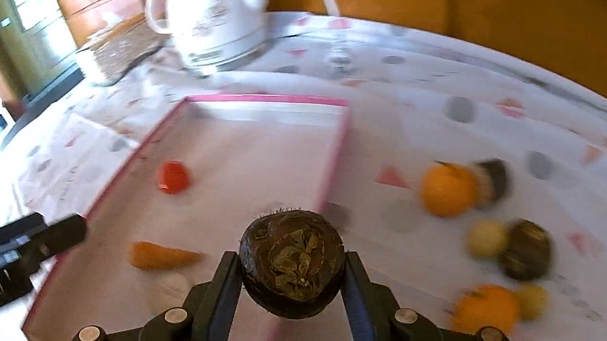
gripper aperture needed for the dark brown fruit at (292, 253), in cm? 3.7
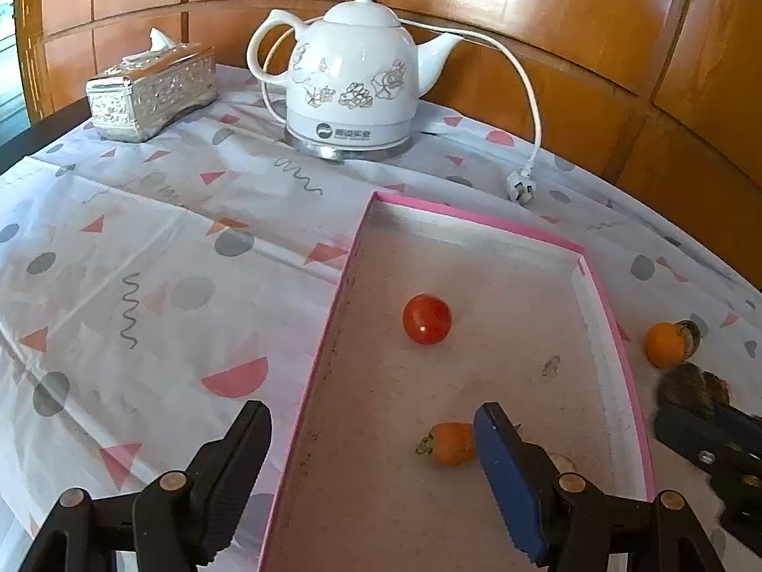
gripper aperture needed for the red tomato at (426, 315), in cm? 2.8
